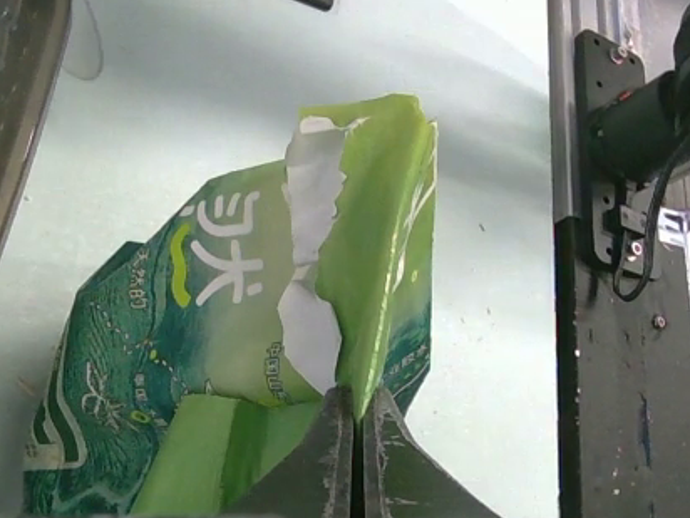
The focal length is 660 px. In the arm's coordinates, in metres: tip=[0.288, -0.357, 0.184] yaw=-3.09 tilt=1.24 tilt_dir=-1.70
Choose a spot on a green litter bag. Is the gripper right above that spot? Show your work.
Green litter bag: at (282, 289)
Going straight down, the gripper lands at: (356, 388)
Gap right in the picture ≈ -0.014 m
Gap up in the picture ≈ 0.025 m
Picture right, in the arm's axes = (cos(yaw), sin(yaw)) = (cos(-3.09), sin(-3.09)) = (-0.999, -0.052)
Picture up, in the arm's axes = (-sin(yaw), cos(yaw)) = (0.052, -0.999)
Move = gap right · picture right + gap up · picture up = -0.014 · (-0.999, -0.052) + 0.025 · (0.052, -0.999) = (0.015, -0.024) m
Goal = tip + move = (0.288, -0.357) + (0.015, -0.024) = (0.303, -0.381) m
Length of the move = √(0.015² + (-0.024)²) = 0.028 m
Lined up (within 0.02 m)? 0.028 ≥ 0.02, so no
